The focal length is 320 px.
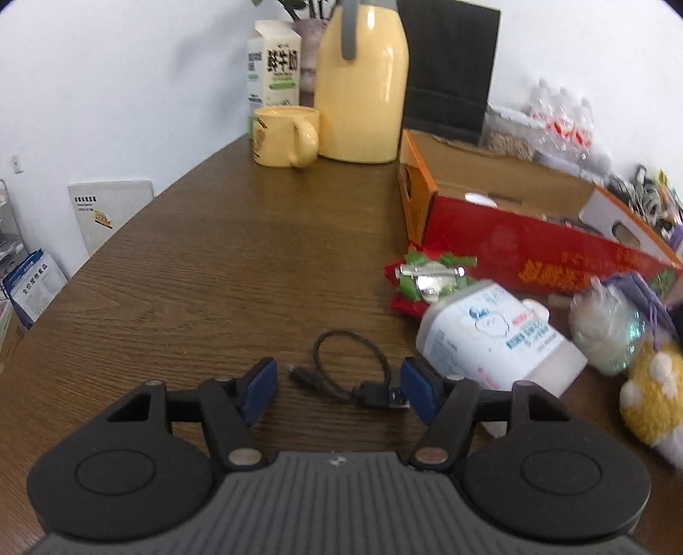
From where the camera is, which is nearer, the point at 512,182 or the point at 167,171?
the point at 512,182

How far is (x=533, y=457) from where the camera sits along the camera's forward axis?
0.051 meters

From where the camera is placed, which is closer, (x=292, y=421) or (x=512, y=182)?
(x=292, y=421)

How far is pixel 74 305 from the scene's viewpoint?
18.6 cm

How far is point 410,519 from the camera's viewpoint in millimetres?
42

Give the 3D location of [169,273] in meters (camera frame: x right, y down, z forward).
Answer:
(-0.133, -0.009, 0.225)

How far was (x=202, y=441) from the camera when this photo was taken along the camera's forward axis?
12.9 centimetres

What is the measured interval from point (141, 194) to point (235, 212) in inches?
27.99

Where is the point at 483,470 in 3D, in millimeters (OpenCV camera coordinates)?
(29, 37, 52)

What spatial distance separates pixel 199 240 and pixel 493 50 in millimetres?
570

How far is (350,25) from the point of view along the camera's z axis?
30.0 cm

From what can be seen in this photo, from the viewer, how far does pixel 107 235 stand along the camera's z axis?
35.11 inches

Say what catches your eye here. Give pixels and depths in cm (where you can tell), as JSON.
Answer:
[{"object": "short black cable", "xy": [372, 393]}, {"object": "metal clip", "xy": [427, 277], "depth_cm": 18.3}, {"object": "white plastic bottle", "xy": [491, 337], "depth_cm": 14.1}, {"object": "yellow plush", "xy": [648, 393]}]

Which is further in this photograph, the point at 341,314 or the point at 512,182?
the point at 512,182

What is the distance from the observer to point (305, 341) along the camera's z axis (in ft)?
0.614

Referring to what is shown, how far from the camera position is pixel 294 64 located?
44.6 cm

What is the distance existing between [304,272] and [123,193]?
888 millimetres

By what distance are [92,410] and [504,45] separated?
0.842m
